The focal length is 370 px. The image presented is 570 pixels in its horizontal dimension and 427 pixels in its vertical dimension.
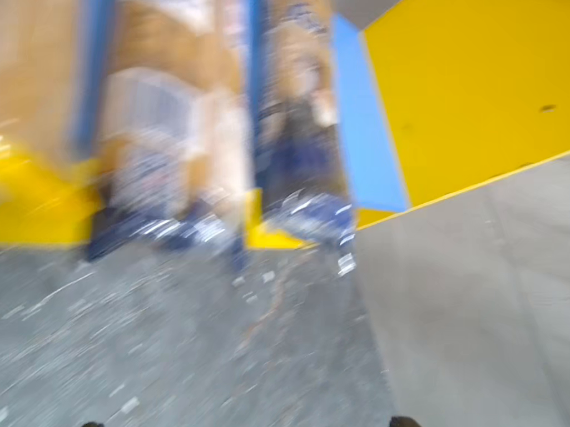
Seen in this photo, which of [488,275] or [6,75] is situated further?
[488,275]

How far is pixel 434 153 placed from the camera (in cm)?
38.4

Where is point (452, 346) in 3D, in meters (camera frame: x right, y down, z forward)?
(0.232, 0.177, 0.544)

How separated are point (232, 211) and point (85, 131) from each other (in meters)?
0.067

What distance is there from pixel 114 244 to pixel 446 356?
543 mm

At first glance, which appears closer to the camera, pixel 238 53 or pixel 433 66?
pixel 238 53

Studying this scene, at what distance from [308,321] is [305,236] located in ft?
0.835

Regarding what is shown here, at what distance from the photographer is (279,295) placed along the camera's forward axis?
16.68 inches

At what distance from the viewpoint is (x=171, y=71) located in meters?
0.162

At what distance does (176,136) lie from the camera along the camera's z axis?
0.153 metres

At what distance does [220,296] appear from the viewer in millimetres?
361

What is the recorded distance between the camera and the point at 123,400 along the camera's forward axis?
0.261 meters

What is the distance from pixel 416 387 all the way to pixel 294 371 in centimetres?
27.1

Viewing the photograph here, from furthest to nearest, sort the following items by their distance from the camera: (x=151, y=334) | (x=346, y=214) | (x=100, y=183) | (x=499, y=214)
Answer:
1. (x=499, y=214)
2. (x=151, y=334)
3. (x=346, y=214)
4. (x=100, y=183)

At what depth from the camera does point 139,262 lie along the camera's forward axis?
1.003ft

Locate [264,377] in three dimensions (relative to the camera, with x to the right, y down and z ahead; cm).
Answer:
(-2.2, 15.6, 36.9)

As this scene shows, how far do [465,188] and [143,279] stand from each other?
0.299 metres

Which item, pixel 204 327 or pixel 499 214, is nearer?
pixel 204 327

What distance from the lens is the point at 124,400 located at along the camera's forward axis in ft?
0.857

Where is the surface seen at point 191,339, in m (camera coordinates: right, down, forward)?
(-0.085, 0.105, 0.320)

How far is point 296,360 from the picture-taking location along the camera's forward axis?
16.21 inches

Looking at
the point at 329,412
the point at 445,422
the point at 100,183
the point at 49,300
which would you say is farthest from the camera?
the point at 445,422

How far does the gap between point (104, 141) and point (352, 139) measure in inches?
9.75
